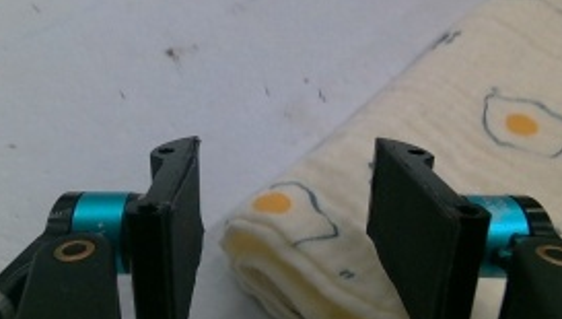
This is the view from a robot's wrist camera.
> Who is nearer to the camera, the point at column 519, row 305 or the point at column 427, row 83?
Pretty sure it's the point at column 519, row 305.
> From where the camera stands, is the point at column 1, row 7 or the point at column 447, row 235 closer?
That would be the point at column 447, row 235.
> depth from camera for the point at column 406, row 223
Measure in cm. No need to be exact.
Around 9 cm.
